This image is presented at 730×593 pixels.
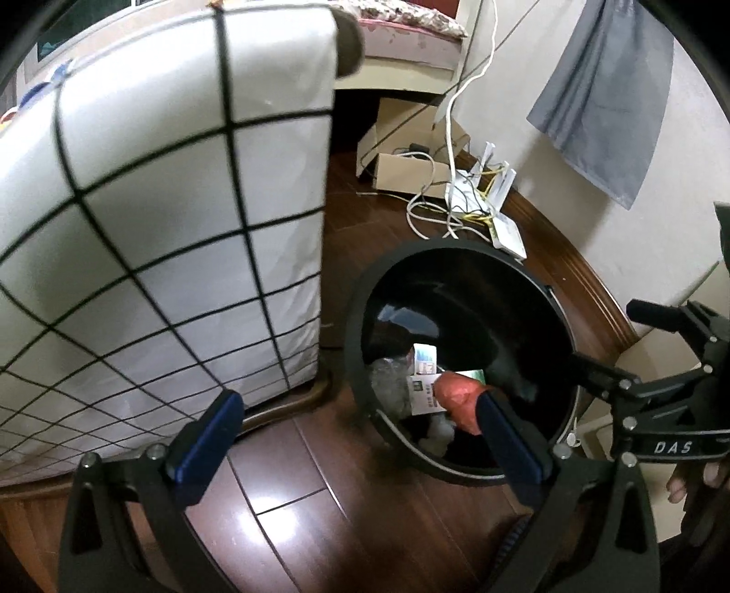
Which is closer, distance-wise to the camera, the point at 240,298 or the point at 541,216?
the point at 240,298

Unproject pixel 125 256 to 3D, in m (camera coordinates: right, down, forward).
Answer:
(-0.075, -0.018, 0.067)

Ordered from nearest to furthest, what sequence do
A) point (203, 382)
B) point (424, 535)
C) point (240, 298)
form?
point (240, 298) → point (203, 382) → point (424, 535)

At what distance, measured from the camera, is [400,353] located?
43.2 cm

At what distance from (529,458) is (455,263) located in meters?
0.261

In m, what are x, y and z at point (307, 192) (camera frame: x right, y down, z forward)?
(-0.017, -0.042, 0.091)

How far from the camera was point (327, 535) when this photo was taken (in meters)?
0.303

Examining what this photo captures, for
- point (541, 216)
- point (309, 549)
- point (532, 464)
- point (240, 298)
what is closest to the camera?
point (532, 464)

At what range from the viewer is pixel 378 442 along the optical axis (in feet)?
1.270

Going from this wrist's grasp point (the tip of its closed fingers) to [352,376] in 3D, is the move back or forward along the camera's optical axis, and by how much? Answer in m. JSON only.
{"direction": "forward", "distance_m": 0.064}

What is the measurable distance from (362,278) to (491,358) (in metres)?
0.243

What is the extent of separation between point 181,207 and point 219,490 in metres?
0.413

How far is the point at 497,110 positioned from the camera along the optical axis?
614mm

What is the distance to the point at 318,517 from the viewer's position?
31.7cm

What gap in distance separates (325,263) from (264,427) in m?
0.335

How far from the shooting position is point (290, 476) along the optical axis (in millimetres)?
345

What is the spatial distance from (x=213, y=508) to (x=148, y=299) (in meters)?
0.386

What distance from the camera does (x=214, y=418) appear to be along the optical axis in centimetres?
8.3

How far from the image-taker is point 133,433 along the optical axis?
165 mm

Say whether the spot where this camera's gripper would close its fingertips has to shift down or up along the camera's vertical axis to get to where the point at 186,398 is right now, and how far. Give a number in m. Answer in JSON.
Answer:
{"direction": "down", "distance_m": 0.028}

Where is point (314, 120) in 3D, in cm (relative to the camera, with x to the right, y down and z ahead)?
(-1.3, -5.7, 6.9)

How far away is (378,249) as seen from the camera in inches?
23.55

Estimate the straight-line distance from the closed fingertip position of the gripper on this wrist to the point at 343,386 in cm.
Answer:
31.0

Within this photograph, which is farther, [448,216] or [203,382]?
[448,216]

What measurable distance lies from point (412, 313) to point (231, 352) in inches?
10.43

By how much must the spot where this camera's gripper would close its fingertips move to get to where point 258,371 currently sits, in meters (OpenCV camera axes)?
(-0.068, 0.007, 0.052)

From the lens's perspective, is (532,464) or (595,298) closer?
(532,464)
